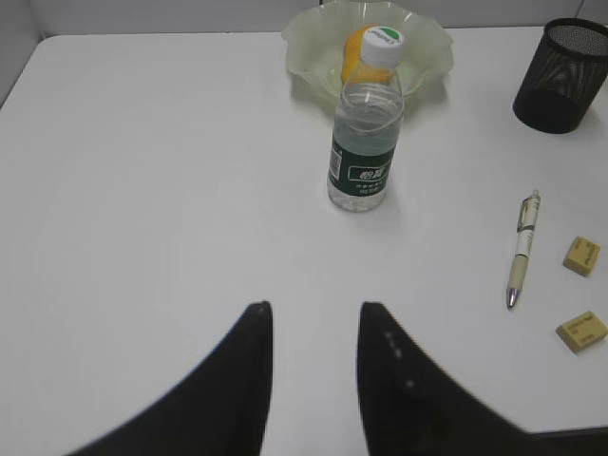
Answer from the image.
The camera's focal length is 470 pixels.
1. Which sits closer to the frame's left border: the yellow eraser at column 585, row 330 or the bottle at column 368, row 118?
the bottle
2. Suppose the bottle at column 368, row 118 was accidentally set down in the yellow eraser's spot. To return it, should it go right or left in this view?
left
